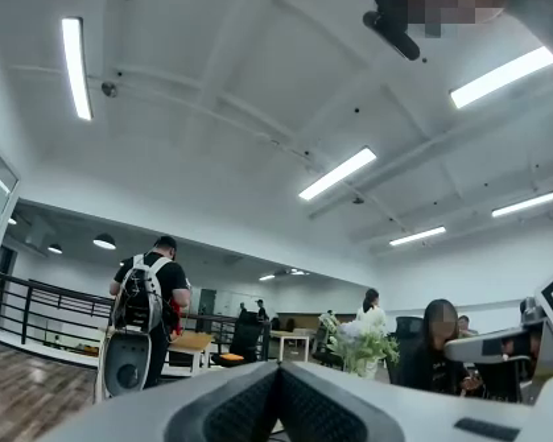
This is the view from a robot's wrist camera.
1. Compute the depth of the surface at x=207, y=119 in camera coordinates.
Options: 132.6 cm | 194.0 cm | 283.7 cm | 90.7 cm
283.7 cm
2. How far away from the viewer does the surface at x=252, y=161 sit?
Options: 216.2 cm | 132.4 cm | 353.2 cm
353.2 cm
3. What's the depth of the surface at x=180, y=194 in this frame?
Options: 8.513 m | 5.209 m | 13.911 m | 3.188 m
3.188 m
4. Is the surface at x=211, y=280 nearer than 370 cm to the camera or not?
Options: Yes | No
No
